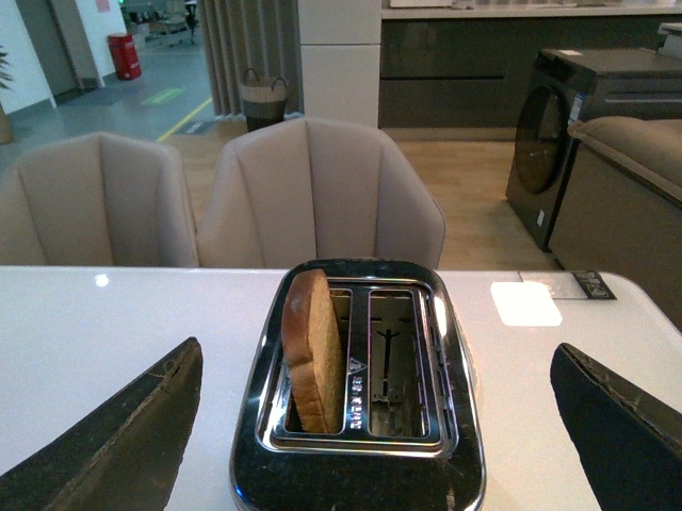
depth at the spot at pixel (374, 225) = 92.7 cm.
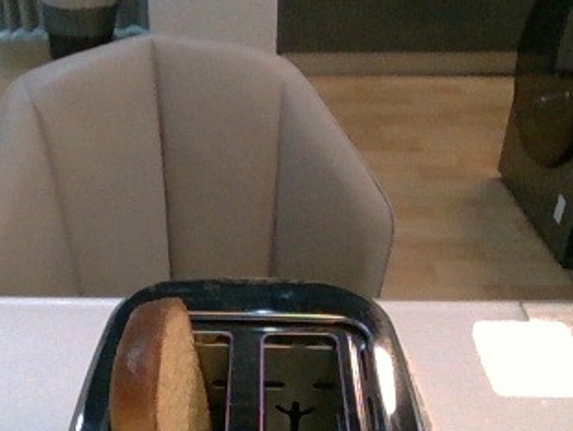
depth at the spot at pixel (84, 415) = 31.5 cm.
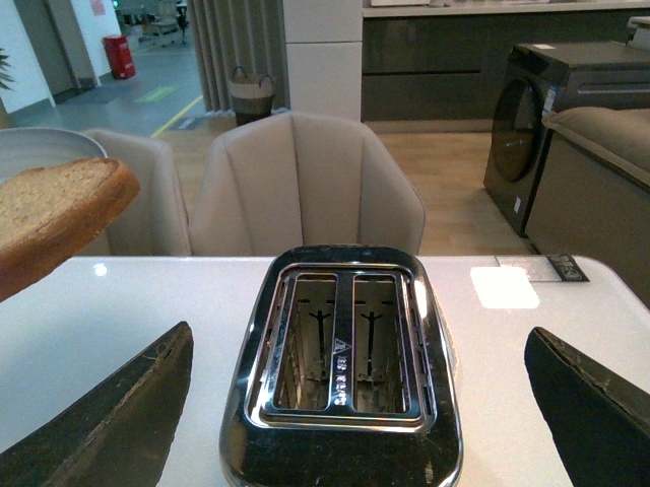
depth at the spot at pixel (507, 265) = 65.6 cm.
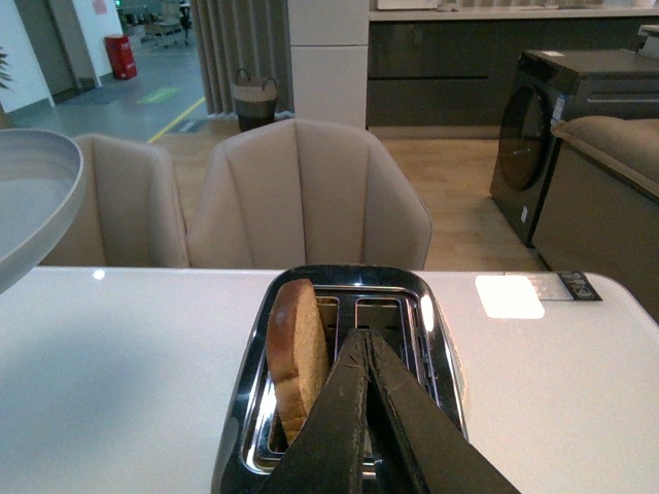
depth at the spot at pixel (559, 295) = 65.0 cm.
